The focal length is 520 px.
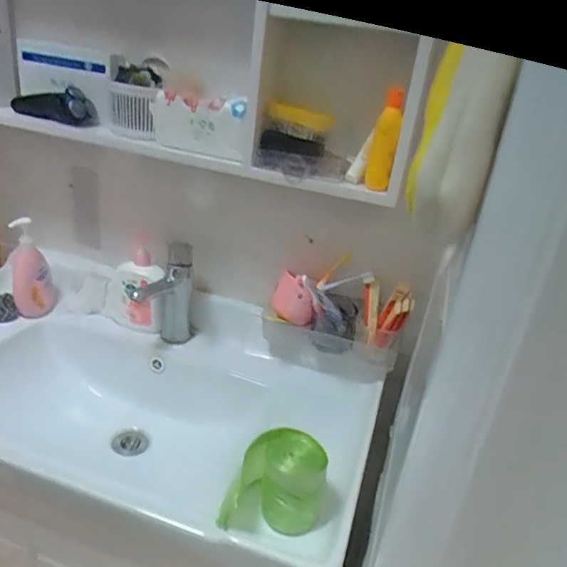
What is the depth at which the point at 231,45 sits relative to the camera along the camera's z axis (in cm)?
75.8

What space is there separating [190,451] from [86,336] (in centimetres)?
28.7

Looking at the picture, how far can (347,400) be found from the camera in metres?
0.882

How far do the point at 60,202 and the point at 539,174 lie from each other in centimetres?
96.4

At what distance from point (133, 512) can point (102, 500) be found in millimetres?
43

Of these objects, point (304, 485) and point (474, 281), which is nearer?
point (474, 281)

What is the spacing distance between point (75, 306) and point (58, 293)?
1.76 inches

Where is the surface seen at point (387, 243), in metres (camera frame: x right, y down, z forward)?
(0.158, -0.060, 0.789)

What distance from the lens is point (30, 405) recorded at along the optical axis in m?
0.957

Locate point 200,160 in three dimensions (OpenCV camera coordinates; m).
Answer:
(-0.128, -0.190, 0.801)

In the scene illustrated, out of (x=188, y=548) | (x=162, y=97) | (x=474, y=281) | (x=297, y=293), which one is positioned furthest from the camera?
(x=297, y=293)

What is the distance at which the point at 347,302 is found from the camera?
34.47 inches

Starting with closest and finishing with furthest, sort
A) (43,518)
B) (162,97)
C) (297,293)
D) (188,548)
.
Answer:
(188,548) < (43,518) < (162,97) < (297,293)

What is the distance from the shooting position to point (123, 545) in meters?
0.648

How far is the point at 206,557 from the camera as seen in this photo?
58.5 centimetres

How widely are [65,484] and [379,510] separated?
0.433 meters

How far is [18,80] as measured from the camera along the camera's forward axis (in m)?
0.909

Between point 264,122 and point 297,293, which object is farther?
point 297,293

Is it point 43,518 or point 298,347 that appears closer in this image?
point 43,518

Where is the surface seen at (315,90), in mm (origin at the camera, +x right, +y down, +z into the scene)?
(50, -300, 808)

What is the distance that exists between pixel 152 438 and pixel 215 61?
0.653m

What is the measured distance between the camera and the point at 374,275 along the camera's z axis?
0.861 m

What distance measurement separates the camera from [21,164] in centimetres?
99.8
